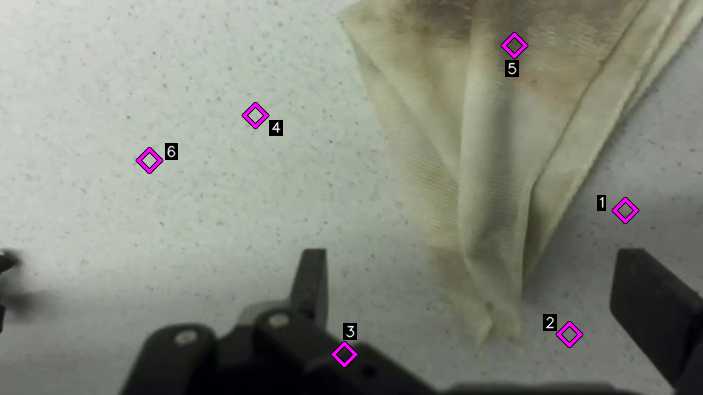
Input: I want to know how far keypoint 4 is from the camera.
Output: 11.9 in
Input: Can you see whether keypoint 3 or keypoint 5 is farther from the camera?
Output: keypoint 5
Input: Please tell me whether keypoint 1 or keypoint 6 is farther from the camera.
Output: keypoint 6
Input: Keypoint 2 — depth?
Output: 12.3 in
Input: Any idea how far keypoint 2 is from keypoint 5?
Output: 6.9 in
